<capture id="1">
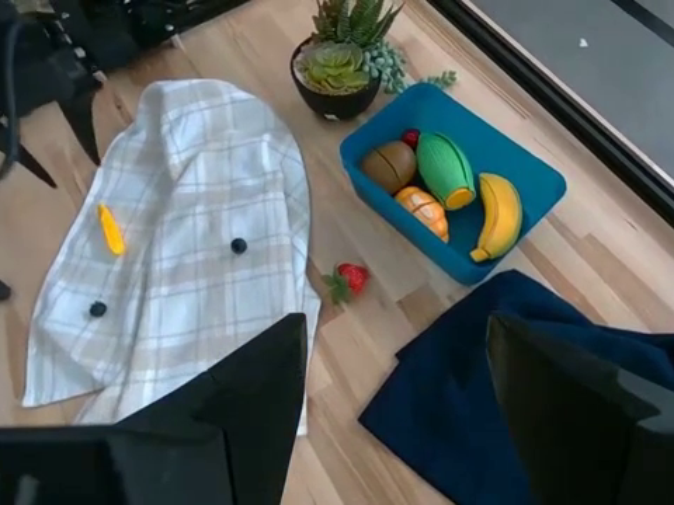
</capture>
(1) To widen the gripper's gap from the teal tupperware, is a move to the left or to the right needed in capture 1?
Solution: Left.
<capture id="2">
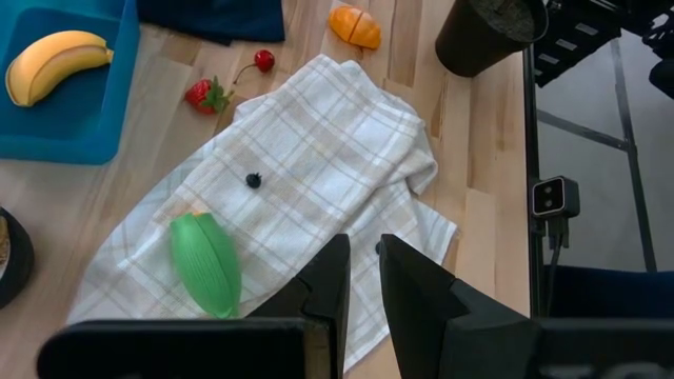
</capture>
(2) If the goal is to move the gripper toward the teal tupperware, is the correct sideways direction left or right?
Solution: Left.
